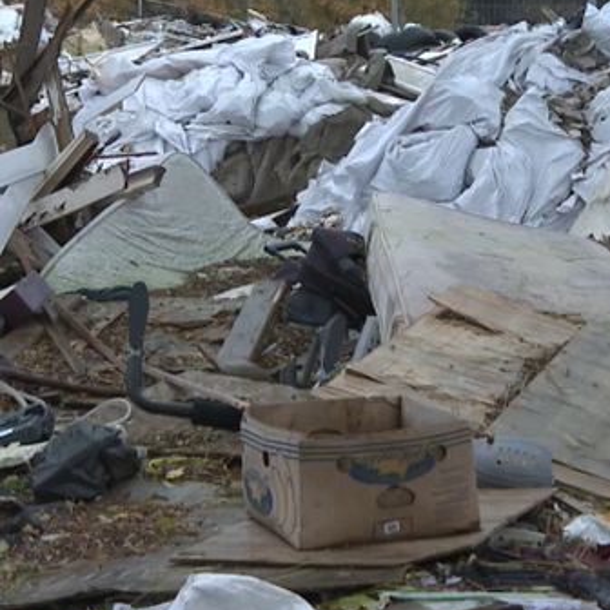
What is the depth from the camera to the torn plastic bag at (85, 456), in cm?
491.8
